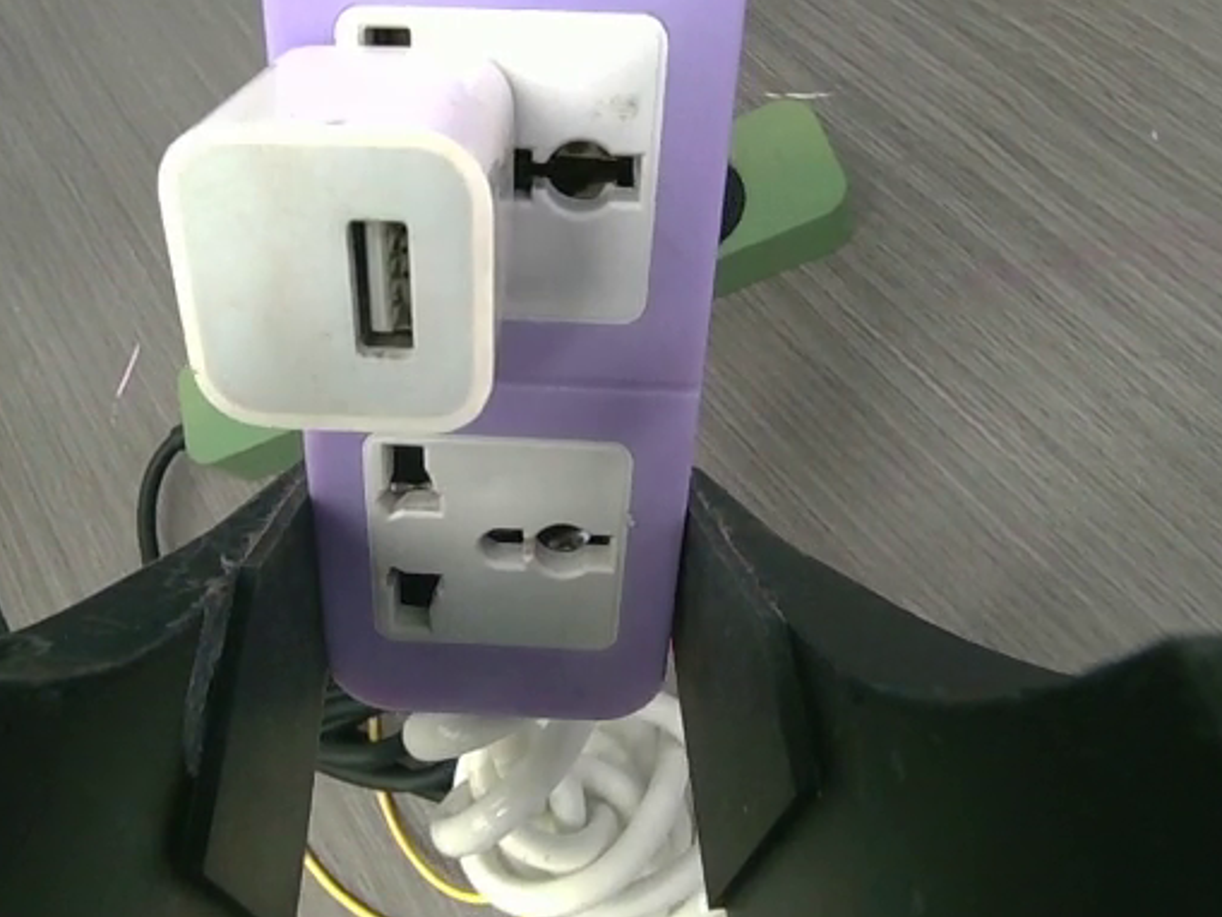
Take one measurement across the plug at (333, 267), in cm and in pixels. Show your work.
Real size ≈ 3.7 cm
Edges: (330, 429), (338, 50)
Size in pixels = √((338 − 330)² + (429 − 50)²) = 379 px
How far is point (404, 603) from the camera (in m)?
0.128
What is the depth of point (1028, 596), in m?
0.267
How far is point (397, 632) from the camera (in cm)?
12.7
